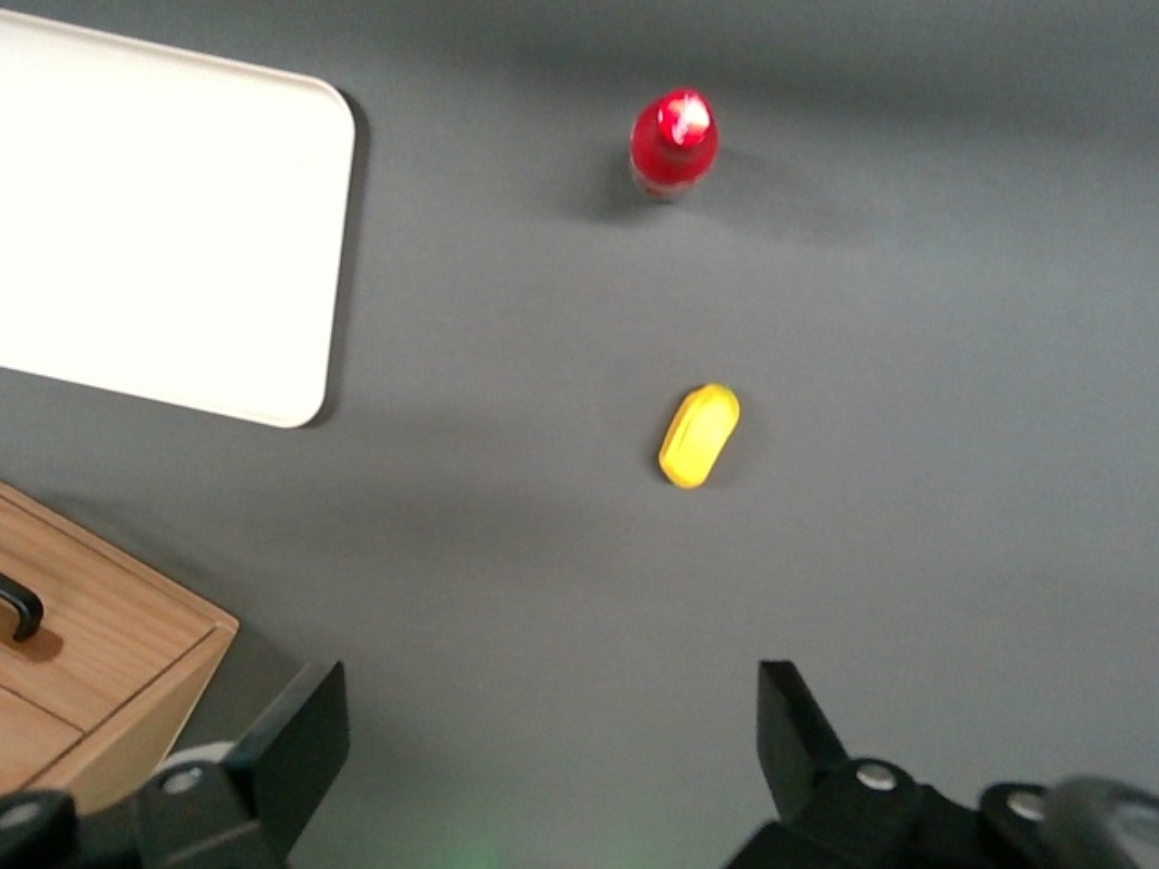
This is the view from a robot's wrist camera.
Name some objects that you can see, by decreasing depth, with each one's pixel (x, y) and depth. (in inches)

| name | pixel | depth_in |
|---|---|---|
| white rectangular tray | [172, 219] | 21.1 |
| wooden drawer box | [120, 656] | 20.4 |
| yellow oval object | [705, 420] | 20.2 |
| red bottle | [674, 142] | 13.6 |

